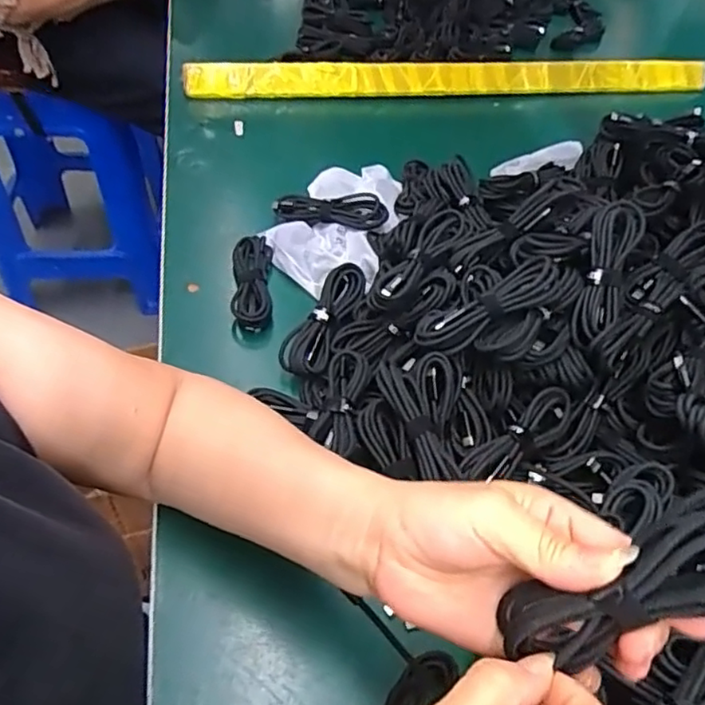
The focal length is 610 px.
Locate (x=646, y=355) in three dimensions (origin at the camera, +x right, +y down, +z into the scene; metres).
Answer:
(0.225, 0.002, 0.463)

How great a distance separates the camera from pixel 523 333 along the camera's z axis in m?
0.439

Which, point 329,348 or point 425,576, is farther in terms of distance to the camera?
point 329,348

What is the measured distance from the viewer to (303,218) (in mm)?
609

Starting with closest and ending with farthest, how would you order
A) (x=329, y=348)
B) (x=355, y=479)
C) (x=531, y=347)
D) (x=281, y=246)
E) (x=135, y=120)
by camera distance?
(x=355, y=479) → (x=531, y=347) → (x=329, y=348) → (x=281, y=246) → (x=135, y=120)

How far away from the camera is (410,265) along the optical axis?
0.492 meters

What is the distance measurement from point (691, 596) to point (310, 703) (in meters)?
0.256

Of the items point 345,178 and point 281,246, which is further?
point 345,178

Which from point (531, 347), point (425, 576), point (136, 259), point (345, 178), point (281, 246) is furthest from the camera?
point (136, 259)

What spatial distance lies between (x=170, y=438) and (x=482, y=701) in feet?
0.785

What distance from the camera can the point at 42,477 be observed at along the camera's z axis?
0.951 feet

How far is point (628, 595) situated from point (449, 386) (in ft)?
0.769

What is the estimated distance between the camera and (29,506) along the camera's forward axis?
276 millimetres

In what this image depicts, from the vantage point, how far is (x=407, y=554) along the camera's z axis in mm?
264

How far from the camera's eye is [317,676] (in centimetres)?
39.0

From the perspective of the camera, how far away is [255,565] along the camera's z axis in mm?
430

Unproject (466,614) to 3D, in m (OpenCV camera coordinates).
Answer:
(0.049, 0.113, 0.262)

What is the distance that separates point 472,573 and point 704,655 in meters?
0.156

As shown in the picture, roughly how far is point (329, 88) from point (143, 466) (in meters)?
0.586

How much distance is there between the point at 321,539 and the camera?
300mm

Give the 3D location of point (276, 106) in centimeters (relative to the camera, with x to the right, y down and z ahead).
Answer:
(-9.8, -31.8, 78.2)

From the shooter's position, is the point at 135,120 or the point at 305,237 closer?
the point at 305,237

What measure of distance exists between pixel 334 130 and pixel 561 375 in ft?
1.618
